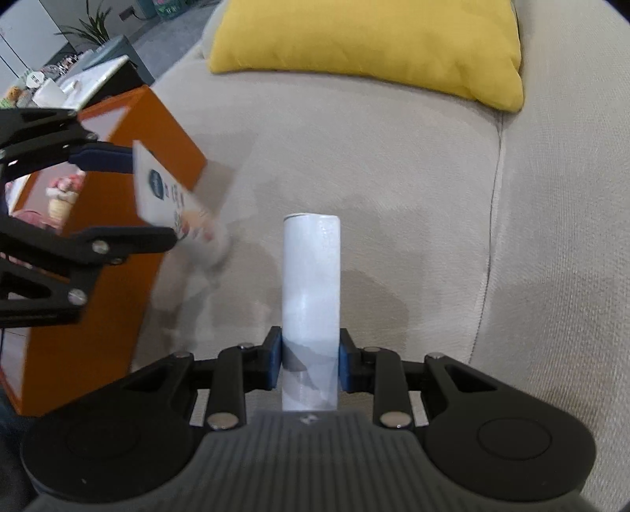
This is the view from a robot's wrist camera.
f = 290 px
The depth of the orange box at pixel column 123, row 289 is 21.2 cm.
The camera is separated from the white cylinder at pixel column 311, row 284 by 12.3 cm.
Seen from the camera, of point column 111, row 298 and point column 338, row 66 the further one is point column 338, row 66.
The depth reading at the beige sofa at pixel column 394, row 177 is 23.9 cm.
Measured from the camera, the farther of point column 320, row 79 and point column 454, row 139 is point column 320, row 79.
